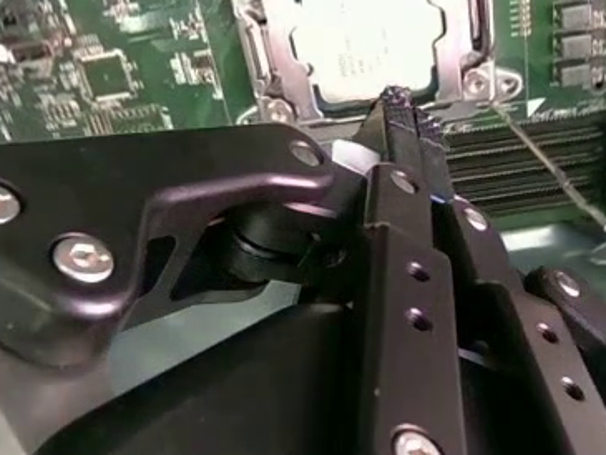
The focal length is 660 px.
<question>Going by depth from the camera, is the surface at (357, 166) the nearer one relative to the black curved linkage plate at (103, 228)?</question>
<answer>No</answer>
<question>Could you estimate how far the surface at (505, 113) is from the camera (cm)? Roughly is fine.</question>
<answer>23</answer>
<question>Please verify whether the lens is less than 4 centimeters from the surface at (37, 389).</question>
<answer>No</answer>
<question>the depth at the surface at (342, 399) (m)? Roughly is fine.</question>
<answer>0.07</answer>
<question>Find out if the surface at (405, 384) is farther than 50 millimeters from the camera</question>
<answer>Yes</answer>
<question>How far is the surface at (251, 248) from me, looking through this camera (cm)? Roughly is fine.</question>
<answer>11</answer>
